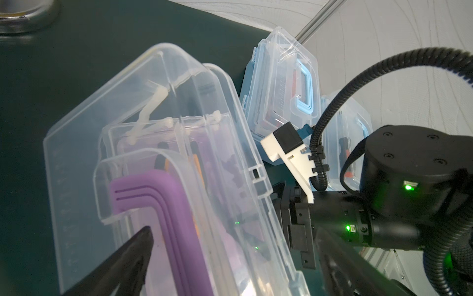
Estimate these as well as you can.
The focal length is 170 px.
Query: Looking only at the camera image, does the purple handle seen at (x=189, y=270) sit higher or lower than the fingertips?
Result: lower
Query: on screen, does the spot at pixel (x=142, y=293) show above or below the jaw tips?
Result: below
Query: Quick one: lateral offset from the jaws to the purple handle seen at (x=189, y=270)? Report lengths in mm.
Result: left: 24 mm
